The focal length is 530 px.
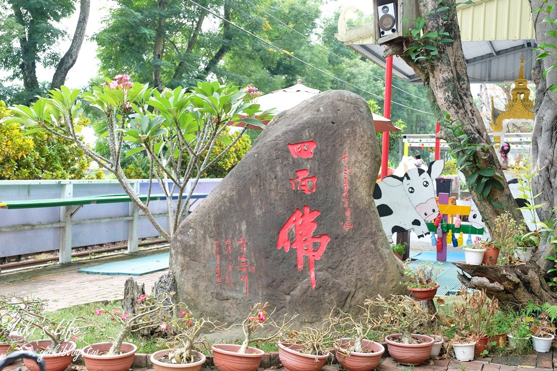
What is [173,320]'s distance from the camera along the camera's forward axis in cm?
382

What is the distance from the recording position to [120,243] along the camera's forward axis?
10.8 m

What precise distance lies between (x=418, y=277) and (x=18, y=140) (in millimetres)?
6818

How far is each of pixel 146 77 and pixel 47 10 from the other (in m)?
3.45

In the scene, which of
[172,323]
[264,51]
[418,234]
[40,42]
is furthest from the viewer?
[264,51]

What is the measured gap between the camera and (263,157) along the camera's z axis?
15.4 ft

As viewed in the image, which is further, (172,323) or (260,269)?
(260,269)

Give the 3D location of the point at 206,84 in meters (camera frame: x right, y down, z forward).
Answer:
(-0.69, -0.97, 5.04)

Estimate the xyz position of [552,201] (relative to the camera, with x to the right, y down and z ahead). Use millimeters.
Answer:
(2647, 156, 5078)

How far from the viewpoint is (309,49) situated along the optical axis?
24641mm

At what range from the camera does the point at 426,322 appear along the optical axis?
4.41m

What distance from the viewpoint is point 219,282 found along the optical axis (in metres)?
4.52

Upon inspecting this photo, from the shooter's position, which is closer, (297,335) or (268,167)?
(297,335)

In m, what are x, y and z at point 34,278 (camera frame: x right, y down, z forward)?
(-3.33, 1.27, 7.17)

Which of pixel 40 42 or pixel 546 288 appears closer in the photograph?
pixel 546 288

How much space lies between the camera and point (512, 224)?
4.93 meters

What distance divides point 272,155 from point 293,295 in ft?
4.05

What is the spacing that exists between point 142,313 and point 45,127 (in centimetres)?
227

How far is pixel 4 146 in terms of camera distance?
27.4ft

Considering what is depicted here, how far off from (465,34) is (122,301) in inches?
291

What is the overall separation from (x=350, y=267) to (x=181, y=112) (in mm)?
2108

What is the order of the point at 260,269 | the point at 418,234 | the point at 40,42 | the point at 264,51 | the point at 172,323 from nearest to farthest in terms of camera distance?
the point at 172,323 < the point at 260,269 < the point at 418,234 < the point at 40,42 < the point at 264,51

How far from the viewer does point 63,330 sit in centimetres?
378
